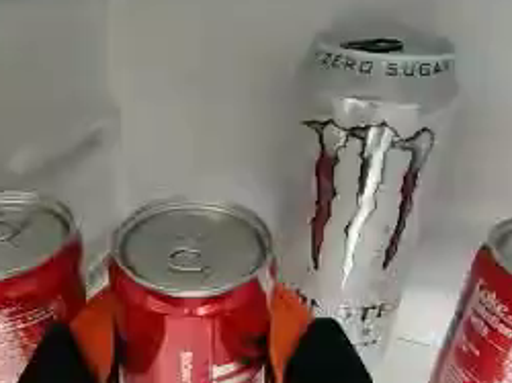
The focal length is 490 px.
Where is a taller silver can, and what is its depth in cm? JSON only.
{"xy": [379, 89], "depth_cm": 17.7}
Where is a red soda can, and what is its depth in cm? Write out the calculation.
Location: (193, 263)
Edges: (119, 342), (265, 342)
Size in the image = 265 − 119 = 146 px
Physical size ≈ 4.4 cm
Depth = focal length × physical size ÷ size in the image = 490 × 4.4 ÷ 146 = 14.8 cm
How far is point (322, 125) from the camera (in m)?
0.191
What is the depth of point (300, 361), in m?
0.132
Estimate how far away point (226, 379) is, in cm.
14.7
